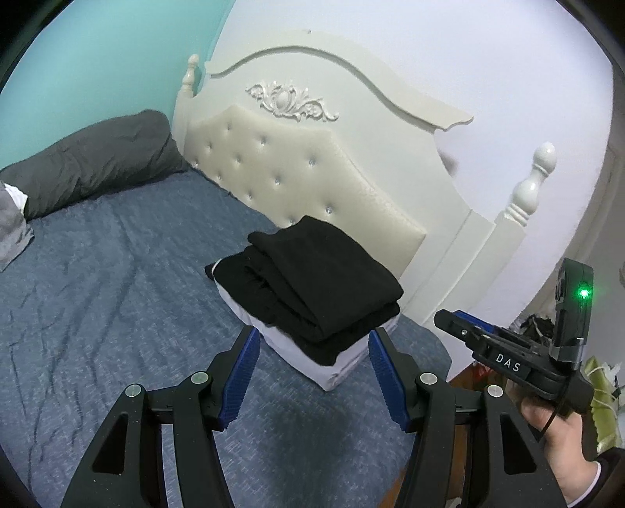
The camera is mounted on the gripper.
- nearest pick (the point at (124, 205), the point at (200, 272)): point at (200, 272)
- farther of the point at (190, 130) and the point at (436, 309): point at (190, 130)
- closer to viewer the point at (456, 266) vs the point at (202, 128): point at (456, 266)
- straight-line distance the point at (456, 266) to the point at (206, 117) (millimeters): 1043
- estimated 3D distance, the point at (200, 272) to the point at (436, 309) (millimeters): 599
- distance between the point at (190, 130) and the point at (124, 205) (millimeters): 477
- the point at (206, 117) camera distance (millimeters): 786
